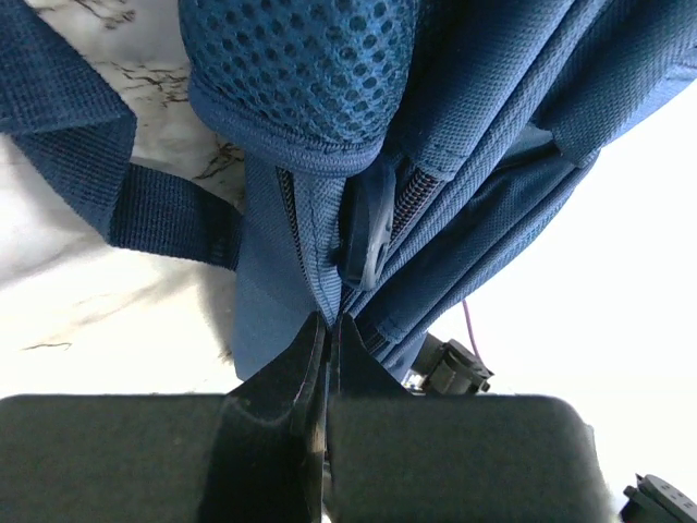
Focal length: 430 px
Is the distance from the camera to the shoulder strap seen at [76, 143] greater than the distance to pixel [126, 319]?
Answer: no
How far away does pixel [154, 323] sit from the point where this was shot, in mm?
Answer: 172
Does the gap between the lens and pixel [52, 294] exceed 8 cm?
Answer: yes
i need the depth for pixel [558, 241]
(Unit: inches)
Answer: 30.0
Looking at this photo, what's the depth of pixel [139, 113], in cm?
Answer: 11.8
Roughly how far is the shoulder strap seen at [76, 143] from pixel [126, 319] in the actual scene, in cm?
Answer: 8.3
